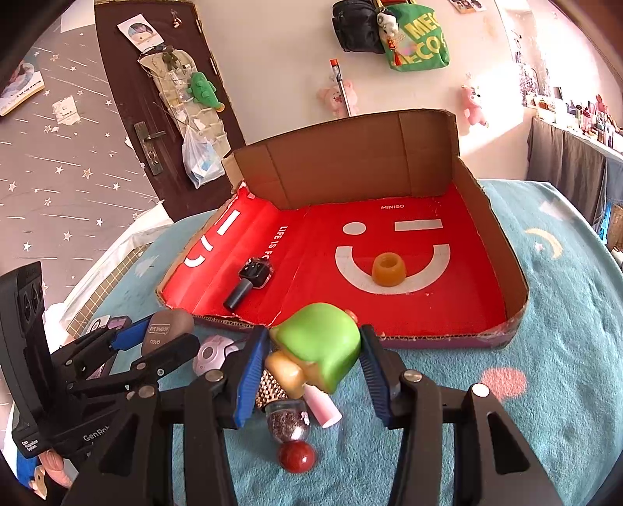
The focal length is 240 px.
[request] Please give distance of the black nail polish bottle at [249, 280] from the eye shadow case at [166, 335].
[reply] 5.4 in
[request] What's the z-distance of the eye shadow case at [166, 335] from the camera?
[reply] 5.9 in
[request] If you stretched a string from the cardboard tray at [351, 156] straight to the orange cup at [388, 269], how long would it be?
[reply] 7.8 in
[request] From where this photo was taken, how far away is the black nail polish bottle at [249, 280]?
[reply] 11.0 in
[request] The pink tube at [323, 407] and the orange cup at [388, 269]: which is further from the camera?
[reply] the orange cup
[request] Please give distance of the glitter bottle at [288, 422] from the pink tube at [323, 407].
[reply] 1.1 in
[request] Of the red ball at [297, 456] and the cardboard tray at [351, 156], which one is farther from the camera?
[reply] the cardboard tray
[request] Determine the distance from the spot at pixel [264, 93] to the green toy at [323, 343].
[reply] 59.8 in
